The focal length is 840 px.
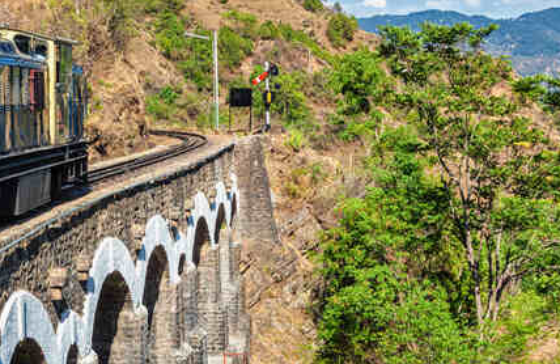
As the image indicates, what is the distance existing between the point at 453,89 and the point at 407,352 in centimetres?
717

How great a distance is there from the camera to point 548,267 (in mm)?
23638

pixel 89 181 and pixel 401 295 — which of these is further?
pixel 401 295

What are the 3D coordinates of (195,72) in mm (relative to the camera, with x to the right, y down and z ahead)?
(-5441, -6980, 53910)

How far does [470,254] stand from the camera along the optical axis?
80.5 ft

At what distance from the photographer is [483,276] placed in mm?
27369

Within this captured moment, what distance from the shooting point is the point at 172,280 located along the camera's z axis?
15.6 metres

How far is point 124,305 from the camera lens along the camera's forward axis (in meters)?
12.5

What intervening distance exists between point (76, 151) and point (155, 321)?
358cm

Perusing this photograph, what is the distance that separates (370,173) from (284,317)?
5758 mm

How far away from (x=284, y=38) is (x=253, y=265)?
46473 mm

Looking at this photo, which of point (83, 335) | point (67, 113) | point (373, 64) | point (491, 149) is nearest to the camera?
point (83, 335)

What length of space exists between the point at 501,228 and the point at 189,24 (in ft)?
156

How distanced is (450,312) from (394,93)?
7.64 m

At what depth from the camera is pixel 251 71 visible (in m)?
63.4

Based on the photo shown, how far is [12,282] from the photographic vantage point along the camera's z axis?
302 inches

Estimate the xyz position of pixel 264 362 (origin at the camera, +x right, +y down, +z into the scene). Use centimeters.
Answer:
(-45, 539, 2477)

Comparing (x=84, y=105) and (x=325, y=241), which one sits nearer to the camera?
(x=84, y=105)

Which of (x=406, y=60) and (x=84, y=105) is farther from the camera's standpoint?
(x=406, y=60)

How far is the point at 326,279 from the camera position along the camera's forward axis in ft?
90.8

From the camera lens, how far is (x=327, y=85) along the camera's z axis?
196 feet

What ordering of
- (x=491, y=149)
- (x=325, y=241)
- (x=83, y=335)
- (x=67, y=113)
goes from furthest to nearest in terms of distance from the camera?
(x=325, y=241)
(x=491, y=149)
(x=67, y=113)
(x=83, y=335)

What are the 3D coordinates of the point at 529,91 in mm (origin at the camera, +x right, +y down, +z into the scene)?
(6220, -2255, 21352)
